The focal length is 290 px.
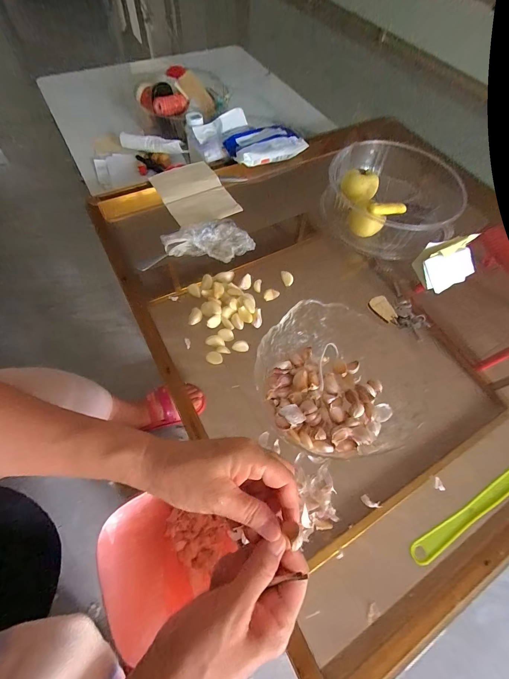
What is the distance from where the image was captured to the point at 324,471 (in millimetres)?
354

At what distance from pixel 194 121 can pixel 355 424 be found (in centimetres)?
73.3

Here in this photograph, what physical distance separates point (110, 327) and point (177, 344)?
0.223 m

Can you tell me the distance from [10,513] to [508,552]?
23.13 inches

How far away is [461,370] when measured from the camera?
2.877 feet

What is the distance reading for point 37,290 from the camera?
3.128 feet

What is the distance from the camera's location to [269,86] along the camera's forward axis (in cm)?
89.5

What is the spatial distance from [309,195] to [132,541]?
3.121 ft

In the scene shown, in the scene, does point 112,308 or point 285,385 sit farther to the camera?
point 112,308

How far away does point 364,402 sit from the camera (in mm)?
376

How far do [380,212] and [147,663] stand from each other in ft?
1.888

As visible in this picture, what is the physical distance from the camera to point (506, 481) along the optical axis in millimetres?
353

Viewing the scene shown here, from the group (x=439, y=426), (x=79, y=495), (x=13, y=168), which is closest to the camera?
(x=79, y=495)

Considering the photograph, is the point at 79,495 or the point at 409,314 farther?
the point at 79,495

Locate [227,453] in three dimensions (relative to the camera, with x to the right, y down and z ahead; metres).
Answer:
(-0.021, 0.091, 0.233)

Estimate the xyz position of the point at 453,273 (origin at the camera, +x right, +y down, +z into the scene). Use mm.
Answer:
(339, -113, 495)

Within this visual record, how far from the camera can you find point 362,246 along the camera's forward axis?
0.539 meters

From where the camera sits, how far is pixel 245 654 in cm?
19.1

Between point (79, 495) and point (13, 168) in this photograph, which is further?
point (13, 168)

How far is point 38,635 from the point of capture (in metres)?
0.294

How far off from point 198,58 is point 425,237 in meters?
1.087

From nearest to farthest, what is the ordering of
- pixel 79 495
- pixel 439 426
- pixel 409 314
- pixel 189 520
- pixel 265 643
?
pixel 265 643 < pixel 409 314 < pixel 189 520 < pixel 79 495 < pixel 439 426

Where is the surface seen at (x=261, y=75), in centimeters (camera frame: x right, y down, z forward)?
(2.1, -80.1, 88.4)
